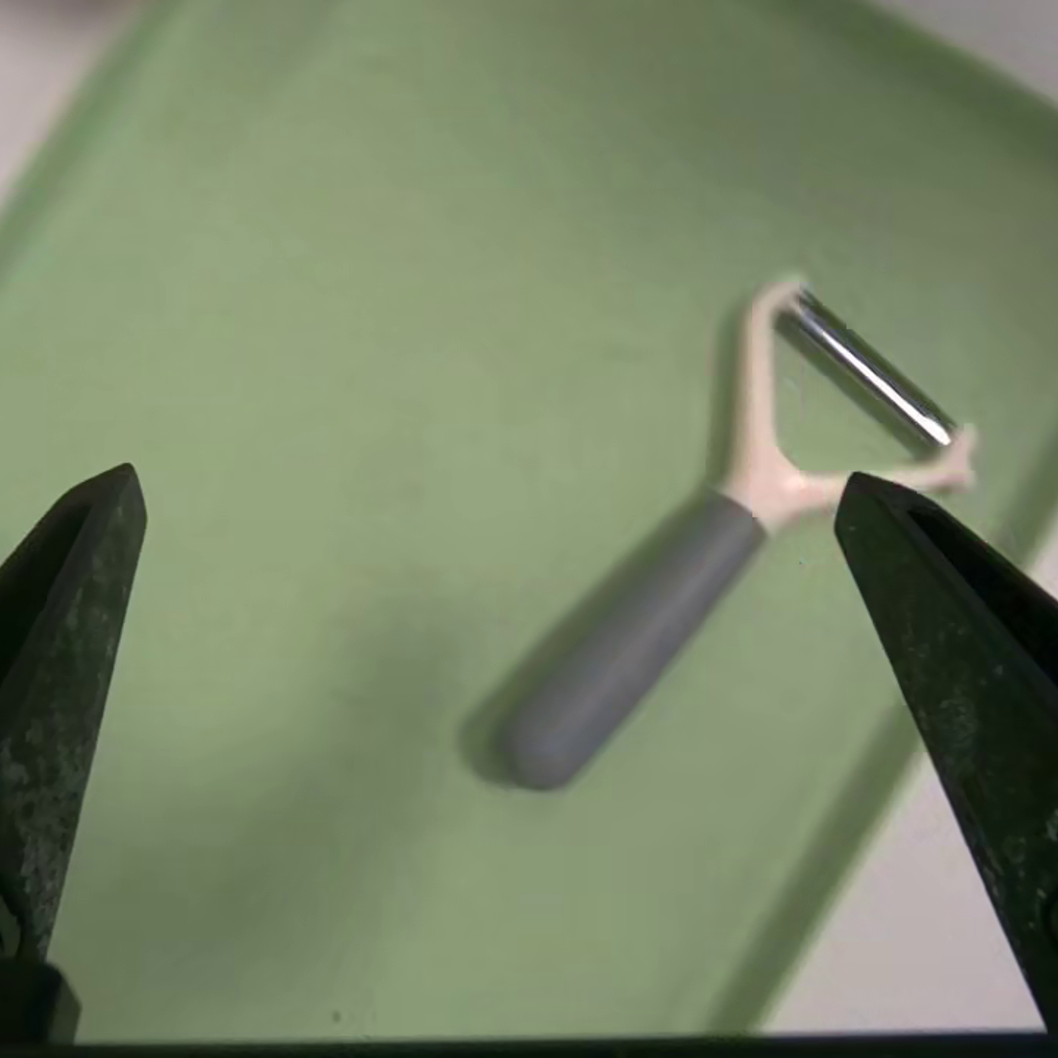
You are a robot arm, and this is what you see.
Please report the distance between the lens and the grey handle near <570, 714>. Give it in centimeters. 22.1
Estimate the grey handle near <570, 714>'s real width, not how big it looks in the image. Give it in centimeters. 1.9
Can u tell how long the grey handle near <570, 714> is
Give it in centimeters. 8.4
